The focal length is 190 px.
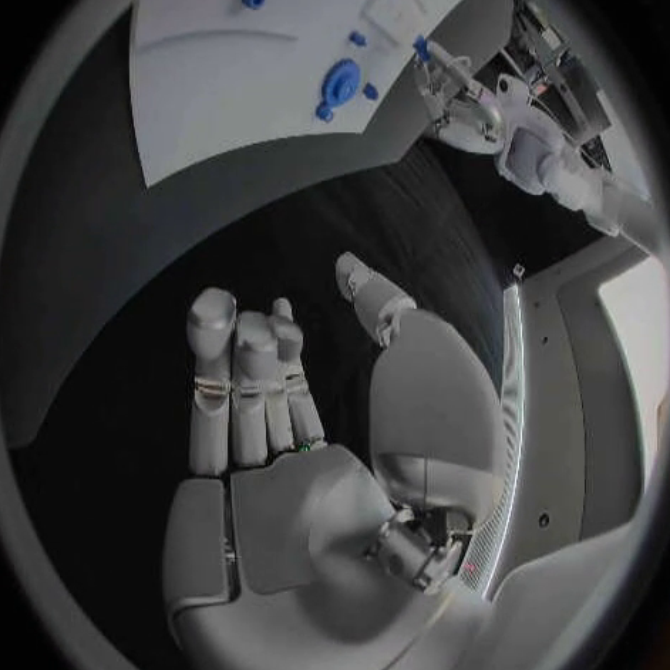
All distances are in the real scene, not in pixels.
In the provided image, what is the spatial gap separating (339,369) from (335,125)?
20.43 inches

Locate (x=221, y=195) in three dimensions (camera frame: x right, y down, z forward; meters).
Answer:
(-0.159, -0.159, 0.215)

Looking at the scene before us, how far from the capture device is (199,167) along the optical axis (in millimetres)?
148

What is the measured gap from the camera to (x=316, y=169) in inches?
14.04

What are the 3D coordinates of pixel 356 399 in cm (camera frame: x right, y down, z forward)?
(7.0, 16.7, 61.1)

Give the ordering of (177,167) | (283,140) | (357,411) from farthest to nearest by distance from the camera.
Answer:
(357,411) → (283,140) → (177,167)

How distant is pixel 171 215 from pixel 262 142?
0.449 ft

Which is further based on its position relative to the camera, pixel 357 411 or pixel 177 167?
pixel 357 411

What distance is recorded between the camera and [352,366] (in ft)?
2.105

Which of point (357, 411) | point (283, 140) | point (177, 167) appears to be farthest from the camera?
point (357, 411)

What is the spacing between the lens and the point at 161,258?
0.642 feet

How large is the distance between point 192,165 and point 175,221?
0.069 meters

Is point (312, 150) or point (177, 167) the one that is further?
point (312, 150)

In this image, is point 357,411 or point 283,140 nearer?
point 283,140

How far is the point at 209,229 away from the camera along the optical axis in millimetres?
252

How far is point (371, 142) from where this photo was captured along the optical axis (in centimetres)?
41.0

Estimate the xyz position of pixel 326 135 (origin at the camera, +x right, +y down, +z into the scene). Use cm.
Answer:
(-1.2, -28.6, 27.4)

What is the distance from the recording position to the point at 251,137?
16.9 cm

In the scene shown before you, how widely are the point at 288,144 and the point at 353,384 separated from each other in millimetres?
549

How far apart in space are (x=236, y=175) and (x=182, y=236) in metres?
0.104

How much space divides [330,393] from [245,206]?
45.6cm

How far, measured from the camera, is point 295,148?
25.1 cm

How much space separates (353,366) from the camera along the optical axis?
645 mm
